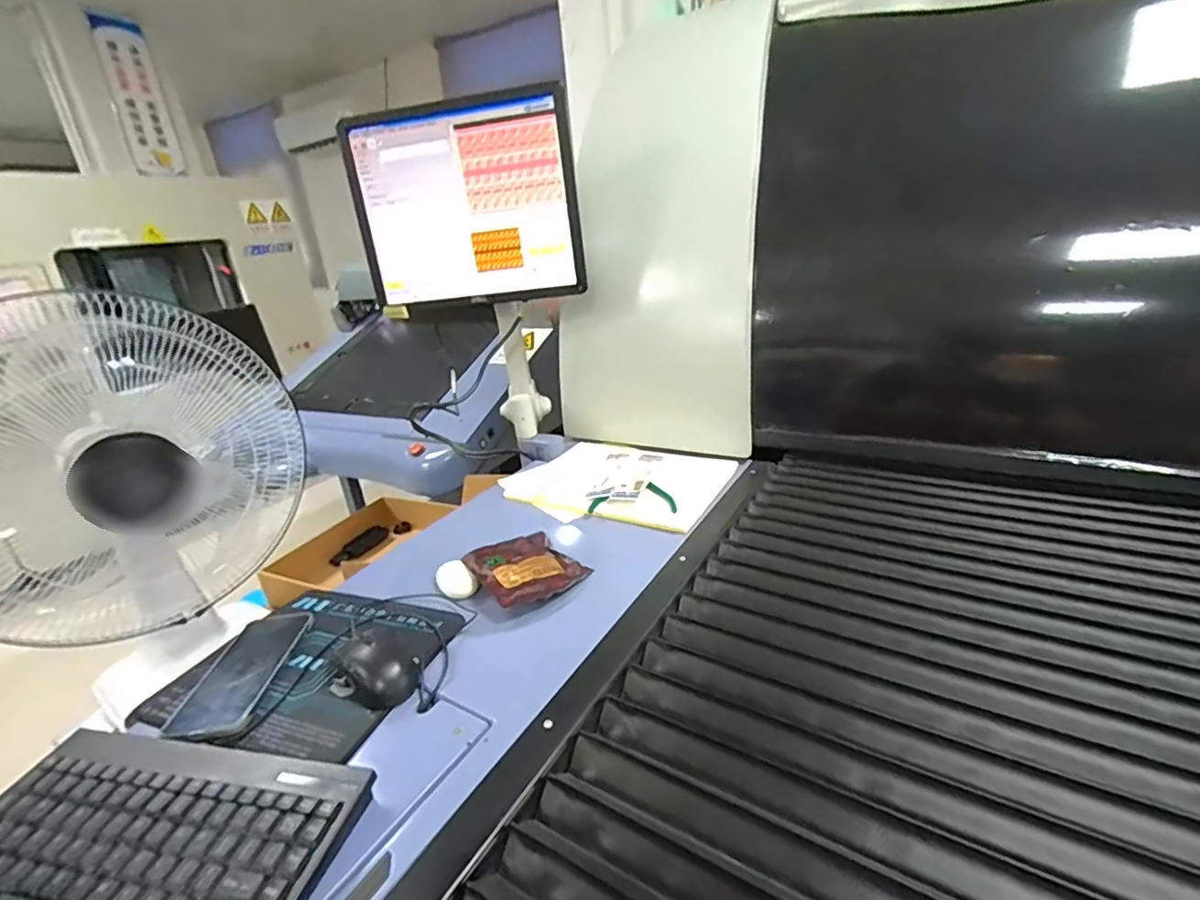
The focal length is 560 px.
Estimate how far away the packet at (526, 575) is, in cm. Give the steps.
Edge pixels: (462, 560), (591, 571)
Physical size across the view ≈ 16.7 cm
Apparent size = sqrt((591 - 462)^2 + (571 - 560)^2) = 129 px
Distance from the camera = focal length * physical size / apparent size = 560 * 16.7 / 129 = 72.5 cm
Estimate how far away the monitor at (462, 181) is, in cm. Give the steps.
Edge pixels: (355, 214), (576, 182)
Physical size across the view ≈ 36.5 cm
Apparent size = sqrt((576 - 355)^2 + (214 - 182)^2) = 223 px
Distance from the camera = focal length * physical size / apparent size = 560 * 36.5 / 223 = 91.7 cm
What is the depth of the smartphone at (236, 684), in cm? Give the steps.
Edge pixels: (299, 612), (193, 741)
Physical size across the view ≈ 16.6 cm
Apparent size = sqrt((299 - 193)^2 + (741 - 612)^2) = 167 px
Distance from the camera = focal length * physical size / apparent size = 560 * 16.6 / 167 = 55.7 cm
